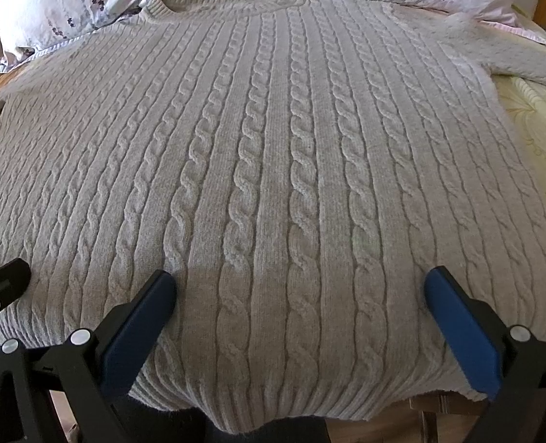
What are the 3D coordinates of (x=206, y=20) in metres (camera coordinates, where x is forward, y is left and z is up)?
(0.290, 0.086, 0.235)

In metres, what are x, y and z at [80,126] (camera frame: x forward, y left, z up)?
(0.190, 0.153, 0.068)

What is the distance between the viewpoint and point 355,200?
133mm

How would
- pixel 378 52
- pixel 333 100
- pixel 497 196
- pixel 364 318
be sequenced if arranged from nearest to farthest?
pixel 364 318 → pixel 497 196 → pixel 333 100 → pixel 378 52

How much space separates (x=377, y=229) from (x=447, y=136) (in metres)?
0.084

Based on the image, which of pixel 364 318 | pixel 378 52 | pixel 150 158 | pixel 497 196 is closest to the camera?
pixel 364 318

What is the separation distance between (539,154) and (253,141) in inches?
7.96

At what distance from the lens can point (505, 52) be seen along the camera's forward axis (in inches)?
8.99

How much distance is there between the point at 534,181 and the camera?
126 mm

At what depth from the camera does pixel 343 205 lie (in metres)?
0.131

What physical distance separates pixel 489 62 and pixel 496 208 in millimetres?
186

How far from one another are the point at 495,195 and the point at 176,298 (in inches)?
6.39

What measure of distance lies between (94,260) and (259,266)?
0.080 metres

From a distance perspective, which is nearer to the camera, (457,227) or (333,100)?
(457,227)

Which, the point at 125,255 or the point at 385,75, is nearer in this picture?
the point at 125,255

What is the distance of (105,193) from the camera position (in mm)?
146

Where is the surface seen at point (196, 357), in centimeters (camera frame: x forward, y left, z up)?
(10.3, 2.9, -5.2)

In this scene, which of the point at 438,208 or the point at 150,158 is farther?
the point at 150,158

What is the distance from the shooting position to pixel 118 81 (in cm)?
22.4

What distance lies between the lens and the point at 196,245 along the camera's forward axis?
12.5 centimetres

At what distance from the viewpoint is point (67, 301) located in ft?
0.376

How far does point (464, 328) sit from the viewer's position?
7.4 cm

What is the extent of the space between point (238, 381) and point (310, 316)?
37mm
